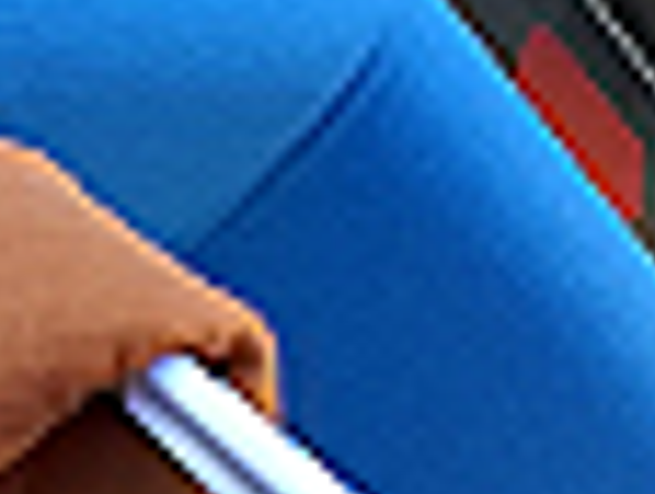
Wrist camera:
The actual distance between the point at <327, 40> and the point at <350, 224> is close to 14 cm.
Of the point at <143, 143> and the point at <637, 384>, the one with the larger depth is the point at <637, 384>.
The depth of the point at <327, 40> is 67 cm.
The z-distance from the camera to the point at <396, 350> is 79 cm.
Between the point at <143, 143> and the point at <51, 63>, the distance is 11 cm.
The distance between the camera and the point at <51, 63> comes out to 50 cm.
